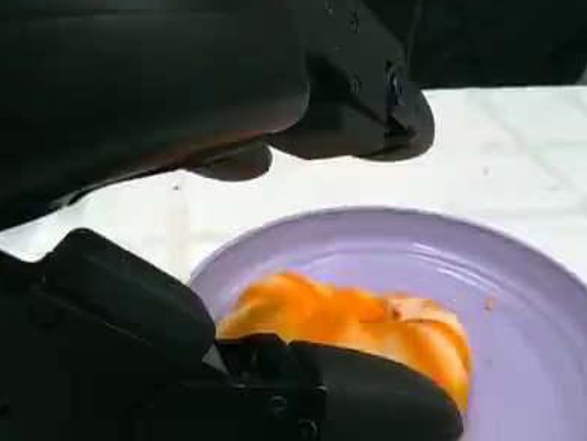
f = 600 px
How far is the point at (x=218, y=304) away from the point at (x=305, y=203)?
A. 13.3 cm
B. 28.0 cm
=> A
Need depth of the point at (x=543, y=124) from the camera.
A. 131.6 cm
B. 82.0 cm
C. 51.1 cm
=> C
Tell me how far into the scene the point at (x=305, y=203) sits, measured from the camera.
A. 39.6 cm
B. 63.5 cm
C. 102.0 cm
=> A
